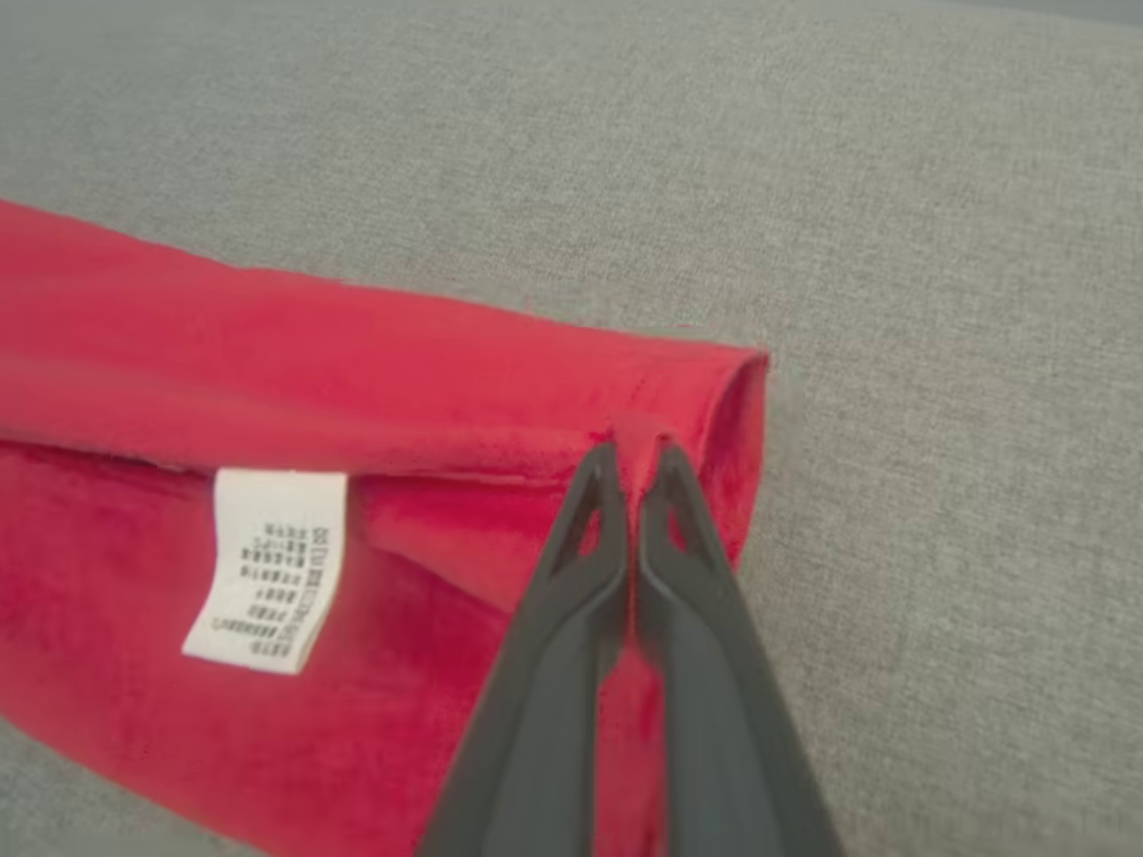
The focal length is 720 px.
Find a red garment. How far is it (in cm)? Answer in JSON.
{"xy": [32, 357], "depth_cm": 17.8}
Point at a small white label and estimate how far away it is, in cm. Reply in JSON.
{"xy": [281, 552], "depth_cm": 12.3}
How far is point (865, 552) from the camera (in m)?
0.16
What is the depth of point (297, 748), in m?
0.15
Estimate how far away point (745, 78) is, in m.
0.25
